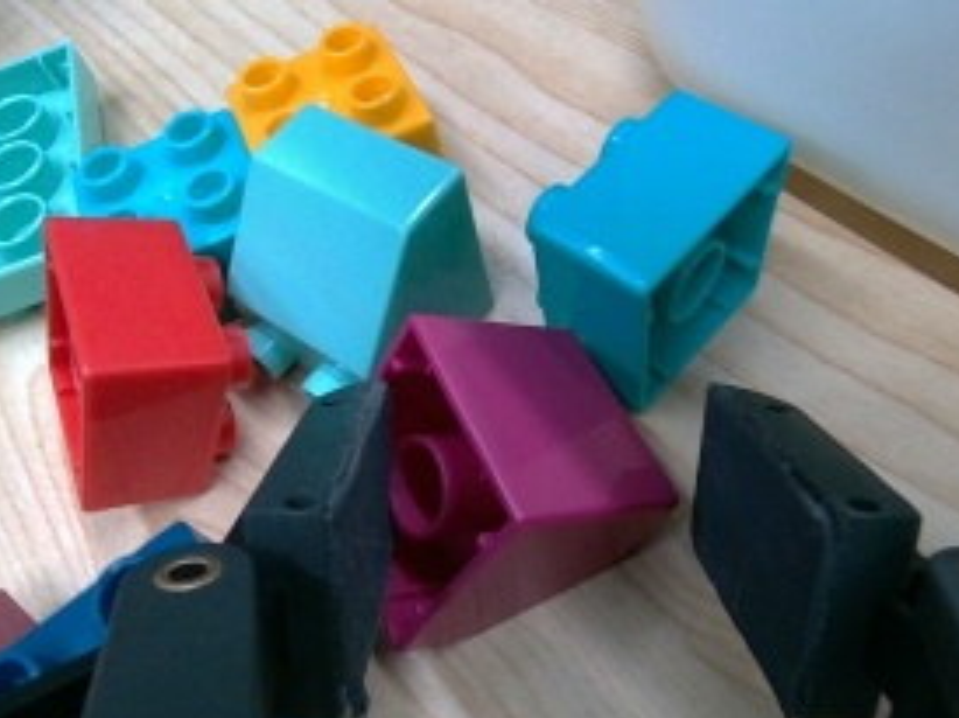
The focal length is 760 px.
[request] To shift the view from the blue-teal square brick located at (x=663, y=239) toward the magenta sloped brick located at (x=516, y=464), should the camera pan right or left?
A) left B) right
[reply] A
[request] Tap the orange brick located at (x=330, y=82) on its left side, camera view. Does the orange brick located at (x=330, y=82) end up farther or closer, relative to the blue-teal square brick located at (x=663, y=239)?
A) closer B) farther
[reply] A
[request] Which way should the mint plate located at (x=8, y=173) be pushed to move it toward the nearest side edge of the photo, left or right?
A) left B) right
[reply] A
[request] Does hugging the left side of the frame give more or less clearance from the mint plate located at (x=8, y=173) than hugging the right side?
A) more B) less
[reply] B
[request] Would the camera flash's light be weaker by the time it reached the magenta sloped brick located at (x=516, y=464) than at the orange brick located at (x=330, y=82)?
A) no B) yes
[reply] A
